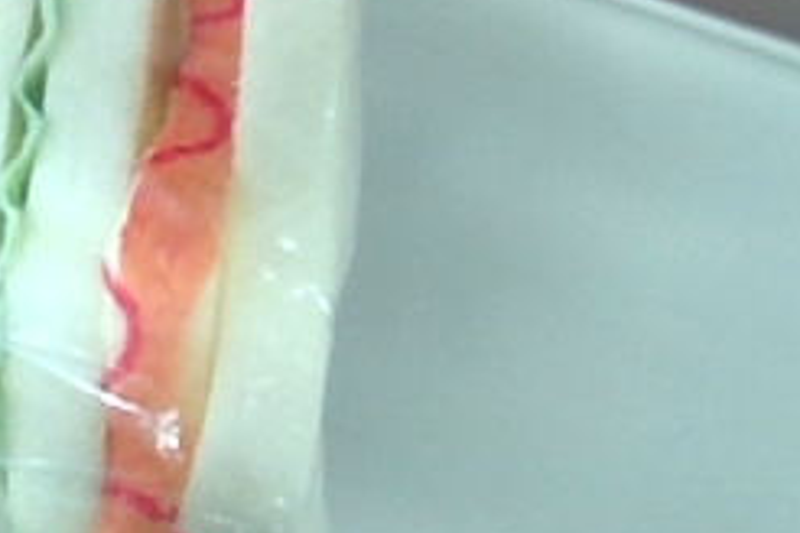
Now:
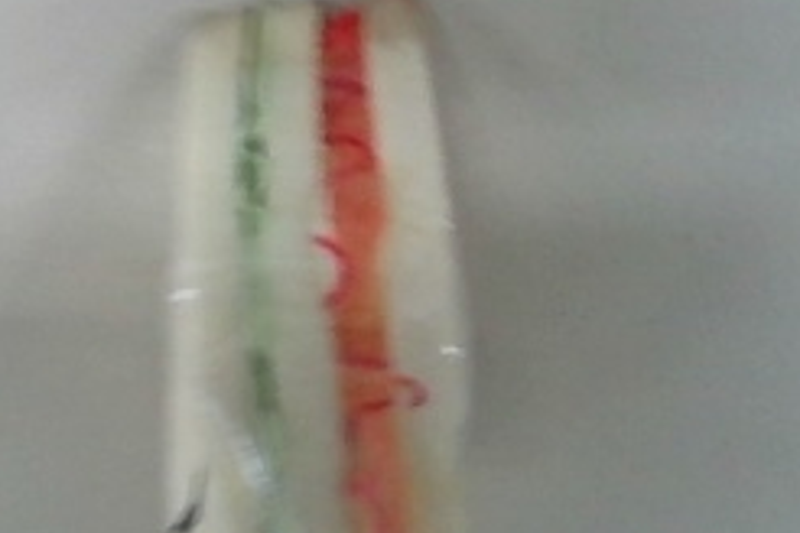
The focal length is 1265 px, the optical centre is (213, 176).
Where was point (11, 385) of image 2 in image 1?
[444, 510]
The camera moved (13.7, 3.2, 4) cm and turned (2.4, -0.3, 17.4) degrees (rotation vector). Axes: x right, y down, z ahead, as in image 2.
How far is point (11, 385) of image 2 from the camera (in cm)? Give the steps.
Match in image 1: (444, 510)
Lens distortion: small
Without the rotation = (444, 510) rotated by (-2.4, 0.3, -17.4) degrees = (552, 480)
Disparity in x = 552 − 11 = 541 px
Pixels from centre = 552 − 213 = 339 px
Depth = (focal length × move right − pixels from centre × move ahead) / disparity = (1265 × 13.7 − 339 × 4) / 541 = (17330.5 − 1356) / 541 = 15974.5 / 541 = 29.5 cm
